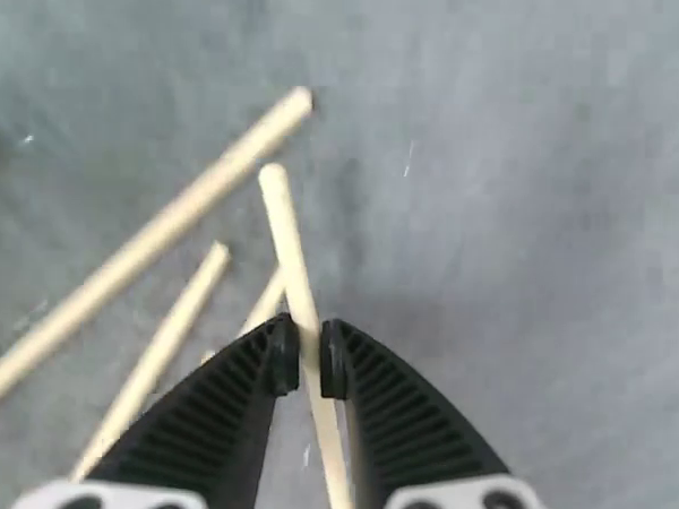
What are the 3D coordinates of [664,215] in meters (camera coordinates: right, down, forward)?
(0.106, -0.013, 0.169)

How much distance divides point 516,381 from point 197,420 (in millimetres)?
118

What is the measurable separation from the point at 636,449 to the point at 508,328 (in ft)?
0.241

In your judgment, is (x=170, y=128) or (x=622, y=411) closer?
(x=170, y=128)

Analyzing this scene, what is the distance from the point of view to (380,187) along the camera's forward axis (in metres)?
0.152

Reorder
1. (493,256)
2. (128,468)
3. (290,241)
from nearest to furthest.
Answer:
(128,468)
(290,241)
(493,256)

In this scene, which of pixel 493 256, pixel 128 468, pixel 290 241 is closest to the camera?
pixel 128 468

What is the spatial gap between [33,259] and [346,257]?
0.087m

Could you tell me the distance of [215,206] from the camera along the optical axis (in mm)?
147

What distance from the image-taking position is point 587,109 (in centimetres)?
15.6

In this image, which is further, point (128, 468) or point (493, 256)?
point (493, 256)

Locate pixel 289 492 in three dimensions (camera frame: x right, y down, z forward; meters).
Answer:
(-0.016, 0.077, 0.168)

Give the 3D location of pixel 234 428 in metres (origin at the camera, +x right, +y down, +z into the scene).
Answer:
(-0.019, 0.032, 0.094)

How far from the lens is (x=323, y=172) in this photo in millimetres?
149

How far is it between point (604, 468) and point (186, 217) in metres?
0.170

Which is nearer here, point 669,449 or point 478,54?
point 478,54

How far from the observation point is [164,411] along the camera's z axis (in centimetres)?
9.4

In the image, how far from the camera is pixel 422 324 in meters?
0.163

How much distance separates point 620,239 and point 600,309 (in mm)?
24

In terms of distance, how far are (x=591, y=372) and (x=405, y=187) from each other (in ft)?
0.305

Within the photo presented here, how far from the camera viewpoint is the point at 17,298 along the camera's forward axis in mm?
142

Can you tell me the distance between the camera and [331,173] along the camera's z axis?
0.488ft

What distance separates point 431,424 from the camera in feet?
0.306
